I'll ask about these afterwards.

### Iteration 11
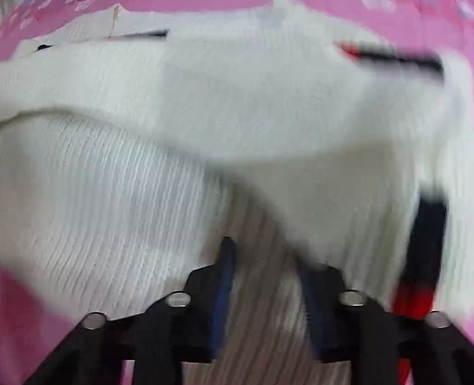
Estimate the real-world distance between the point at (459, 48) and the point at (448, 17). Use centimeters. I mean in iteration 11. Approx. 5.6 centimetres

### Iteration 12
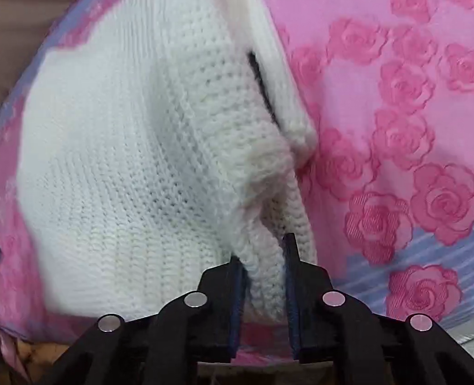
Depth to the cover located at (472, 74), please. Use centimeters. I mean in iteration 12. Approx. 9.8 centimetres
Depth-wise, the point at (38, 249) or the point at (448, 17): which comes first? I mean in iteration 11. The point at (38, 249)
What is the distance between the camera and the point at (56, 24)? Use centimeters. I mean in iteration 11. Approx. 34.7 centimetres
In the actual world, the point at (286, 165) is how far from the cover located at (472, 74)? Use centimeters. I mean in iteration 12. Approx. 11.3 centimetres
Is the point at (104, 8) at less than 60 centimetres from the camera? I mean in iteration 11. Yes
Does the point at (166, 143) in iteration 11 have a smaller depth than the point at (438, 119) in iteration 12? No
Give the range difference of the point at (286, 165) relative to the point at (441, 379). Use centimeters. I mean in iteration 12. Approx. 6.9 centimetres
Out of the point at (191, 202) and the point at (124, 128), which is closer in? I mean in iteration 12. The point at (191, 202)
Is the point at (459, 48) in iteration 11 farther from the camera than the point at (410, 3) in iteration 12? Yes
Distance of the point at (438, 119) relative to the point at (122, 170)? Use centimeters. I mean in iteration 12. Approx. 16.4 centimetres
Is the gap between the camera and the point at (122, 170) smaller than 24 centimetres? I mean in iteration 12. Yes
